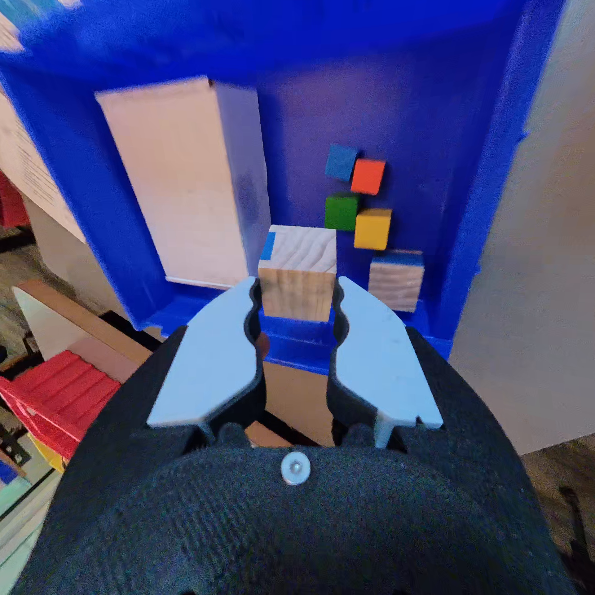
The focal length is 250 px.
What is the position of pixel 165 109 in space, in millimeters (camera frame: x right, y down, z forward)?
(-92, -131, 174)

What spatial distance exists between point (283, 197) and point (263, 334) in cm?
13.6

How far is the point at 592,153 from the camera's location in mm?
152

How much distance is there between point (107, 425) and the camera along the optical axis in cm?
6.1

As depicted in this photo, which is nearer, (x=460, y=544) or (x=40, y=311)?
(x=460, y=544)

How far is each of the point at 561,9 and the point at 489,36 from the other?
51 millimetres

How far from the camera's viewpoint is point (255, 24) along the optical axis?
0.429ft

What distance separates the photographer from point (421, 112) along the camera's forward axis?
169 millimetres

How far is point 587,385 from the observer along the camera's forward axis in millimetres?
225

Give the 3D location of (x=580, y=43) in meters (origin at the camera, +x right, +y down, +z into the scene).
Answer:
(0.151, -0.135, 0.133)

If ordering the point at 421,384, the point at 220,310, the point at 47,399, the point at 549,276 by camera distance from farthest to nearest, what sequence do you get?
the point at 47,399 → the point at 549,276 → the point at 220,310 → the point at 421,384

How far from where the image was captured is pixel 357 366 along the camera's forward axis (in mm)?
77

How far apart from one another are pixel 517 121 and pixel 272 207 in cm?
17.9

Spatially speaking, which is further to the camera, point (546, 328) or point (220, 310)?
point (546, 328)

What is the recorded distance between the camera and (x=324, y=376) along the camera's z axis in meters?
0.347

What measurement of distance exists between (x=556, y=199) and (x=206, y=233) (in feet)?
0.855

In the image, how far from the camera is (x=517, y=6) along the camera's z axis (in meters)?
0.111
